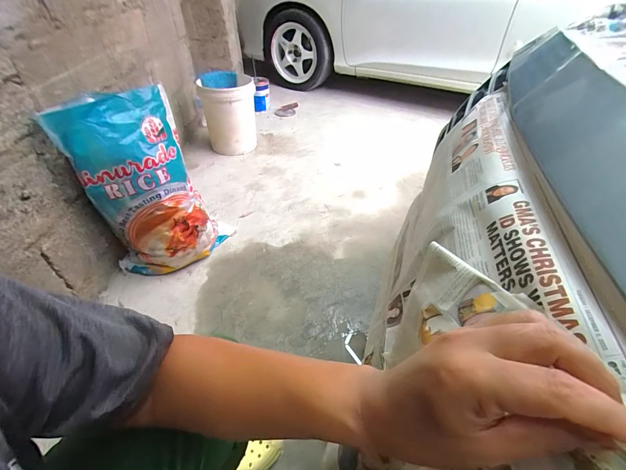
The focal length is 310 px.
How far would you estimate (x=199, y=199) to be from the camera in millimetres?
1133

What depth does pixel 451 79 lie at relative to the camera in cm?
216.3

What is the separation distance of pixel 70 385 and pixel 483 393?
0.284 m

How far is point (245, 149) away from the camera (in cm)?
191.2

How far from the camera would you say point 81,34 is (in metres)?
1.024

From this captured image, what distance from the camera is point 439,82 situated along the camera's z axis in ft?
7.277

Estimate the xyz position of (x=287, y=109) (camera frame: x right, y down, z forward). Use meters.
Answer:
(-0.185, -0.910, 2.265)

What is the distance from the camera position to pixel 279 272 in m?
1.188

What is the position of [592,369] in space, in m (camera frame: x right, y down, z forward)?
(0.138, 0.066, 0.153)

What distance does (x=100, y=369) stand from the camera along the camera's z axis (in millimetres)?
248

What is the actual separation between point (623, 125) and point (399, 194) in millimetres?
1281

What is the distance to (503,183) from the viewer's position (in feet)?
1.164

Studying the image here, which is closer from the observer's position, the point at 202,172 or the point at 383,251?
the point at 383,251

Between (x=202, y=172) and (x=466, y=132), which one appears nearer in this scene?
(x=466, y=132)

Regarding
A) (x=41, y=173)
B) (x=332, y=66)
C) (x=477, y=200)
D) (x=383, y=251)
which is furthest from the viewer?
(x=332, y=66)

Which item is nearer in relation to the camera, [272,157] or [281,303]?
[281,303]

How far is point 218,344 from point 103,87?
1183 millimetres

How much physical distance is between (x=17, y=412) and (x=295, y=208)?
129.6 cm

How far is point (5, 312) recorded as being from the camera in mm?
205

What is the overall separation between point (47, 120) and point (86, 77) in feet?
0.966

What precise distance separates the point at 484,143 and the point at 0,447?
0.574m

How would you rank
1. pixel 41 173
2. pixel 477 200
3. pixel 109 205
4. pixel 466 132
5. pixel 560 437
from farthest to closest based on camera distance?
1. pixel 109 205
2. pixel 41 173
3. pixel 466 132
4. pixel 477 200
5. pixel 560 437

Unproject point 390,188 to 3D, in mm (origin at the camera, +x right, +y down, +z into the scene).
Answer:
(409, -247, 1649)
